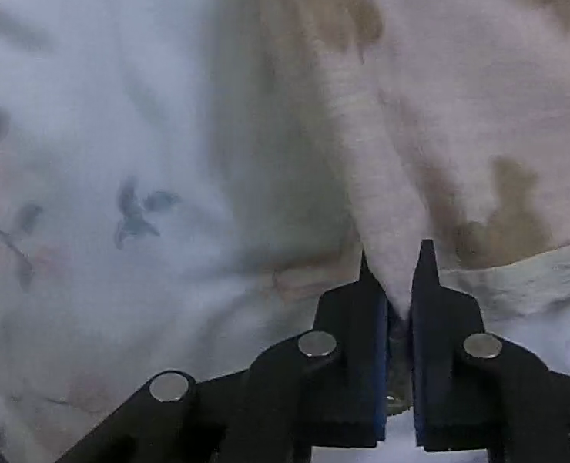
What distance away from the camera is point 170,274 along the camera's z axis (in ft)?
0.42

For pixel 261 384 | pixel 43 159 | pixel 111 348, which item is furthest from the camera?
pixel 111 348

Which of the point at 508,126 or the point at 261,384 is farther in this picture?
the point at 508,126

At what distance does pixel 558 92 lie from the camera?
0.393 feet

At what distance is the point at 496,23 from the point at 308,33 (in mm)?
57

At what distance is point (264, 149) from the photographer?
121 millimetres

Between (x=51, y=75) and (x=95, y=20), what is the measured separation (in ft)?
0.06

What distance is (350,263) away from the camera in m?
0.13

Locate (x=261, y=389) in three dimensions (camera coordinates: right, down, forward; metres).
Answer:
(-0.005, 0.026, 0.076)

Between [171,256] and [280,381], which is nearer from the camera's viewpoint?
[280,381]

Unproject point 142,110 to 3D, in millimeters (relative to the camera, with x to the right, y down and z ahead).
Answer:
(-37, -28, 113)

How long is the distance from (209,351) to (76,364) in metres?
0.04

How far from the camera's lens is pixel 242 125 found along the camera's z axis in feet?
0.39

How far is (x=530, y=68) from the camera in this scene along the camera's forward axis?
4.64 inches

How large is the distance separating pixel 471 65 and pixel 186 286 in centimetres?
10.1

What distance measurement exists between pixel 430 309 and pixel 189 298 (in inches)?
2.72

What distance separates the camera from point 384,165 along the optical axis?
104 mm

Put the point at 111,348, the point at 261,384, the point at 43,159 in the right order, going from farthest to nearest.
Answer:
the point at 111,348, the point at 43,159, the point at 261,384

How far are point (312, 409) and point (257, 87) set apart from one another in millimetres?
78

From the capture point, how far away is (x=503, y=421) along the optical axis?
6.4cm

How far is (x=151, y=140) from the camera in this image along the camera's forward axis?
11.6 centimetres

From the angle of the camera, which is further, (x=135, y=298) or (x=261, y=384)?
(x=135, y=298)

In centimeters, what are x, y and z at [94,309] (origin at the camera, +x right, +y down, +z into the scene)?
(-5.5, 2.4, 12.9)
